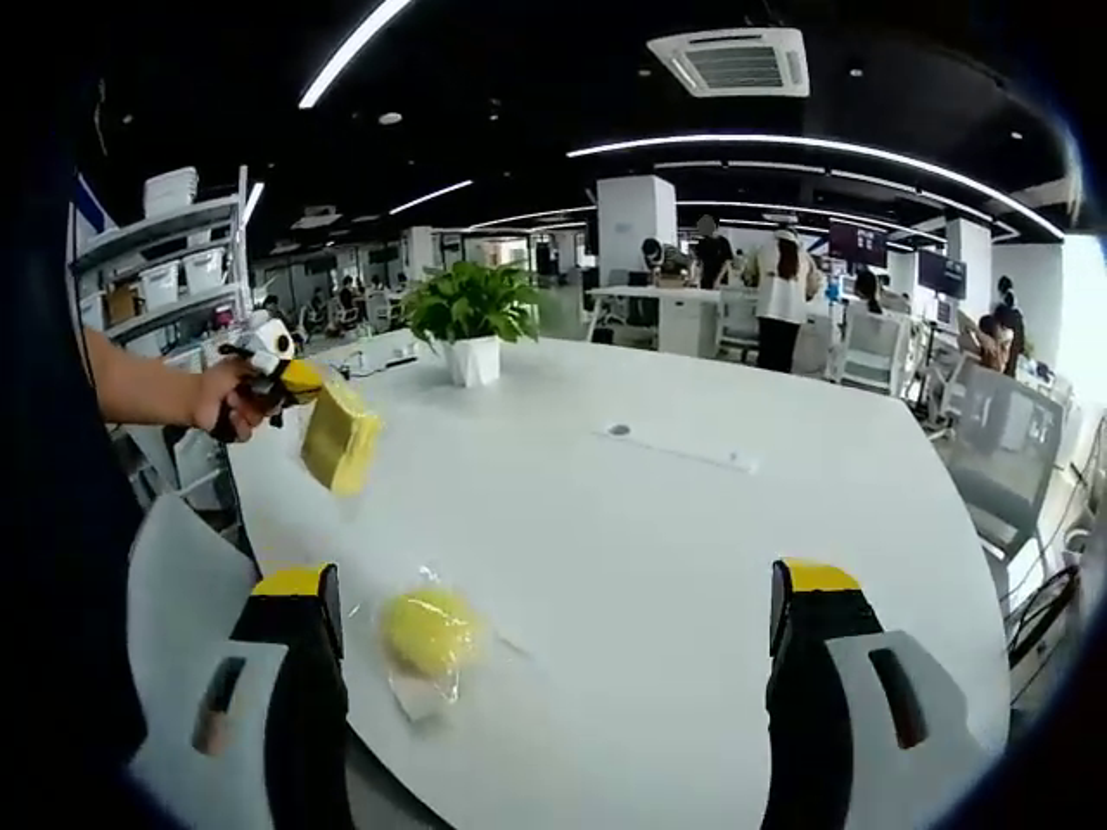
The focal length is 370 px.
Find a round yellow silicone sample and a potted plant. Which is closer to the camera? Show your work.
Round yellow silicone sample: pixel (428, 623), depth: about 25.1 cm
Potted plant: pixel (474, 306), depth: about 82.7 cm
Comparison: 25.1 < 82.7
Answer: round yellow silicone sample
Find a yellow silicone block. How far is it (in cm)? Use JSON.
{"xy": [339, 440], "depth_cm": 27.0}
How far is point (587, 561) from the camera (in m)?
0.370
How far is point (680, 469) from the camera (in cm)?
52.5
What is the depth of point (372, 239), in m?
5.345
